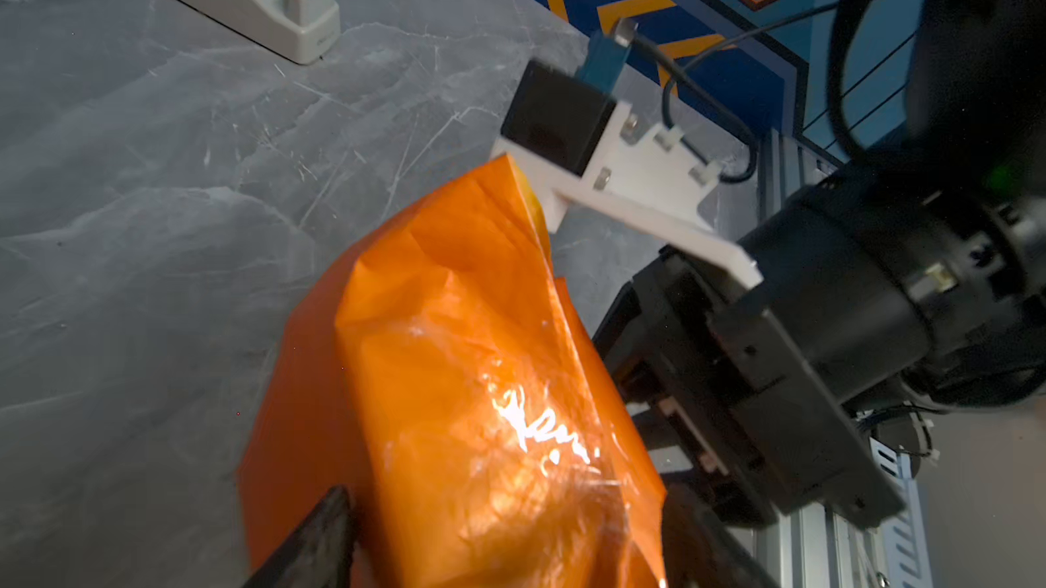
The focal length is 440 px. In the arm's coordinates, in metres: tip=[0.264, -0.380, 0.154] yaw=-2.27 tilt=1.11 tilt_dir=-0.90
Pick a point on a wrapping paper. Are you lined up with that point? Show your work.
Wrapping paper: pixel (476, 418)
Spot straight below the gripper: (514, 509)
Gap right in the picture ≈ -0.012 m
Gap up in the picture ≈ 0.015 m
Picture right, in the arm's axes = (cos(yaw), sin(yaw)) = (cos(-2.27), sin(-2.27)) = (-0.644, -0.765)
Picture up, in the arm's axes = (-sin(yaw), cos(yaw)) = (0.765, -0.644)
Move = gap right × picture right + gap up × picture up = -0.012 × (-0.644, -0.765) + 0.015 × (0.765, -0.644) = (0.019, 0.000) m
Goal = tip + move = (0.264, -0.380) + (0.019, 0.000) = (0.283, -0.380) m
Length of the move = √(0.019² + 0.000²) = 0.019 m
Lined up (within 0.02 m)? 0.019 < 0.02, so yes
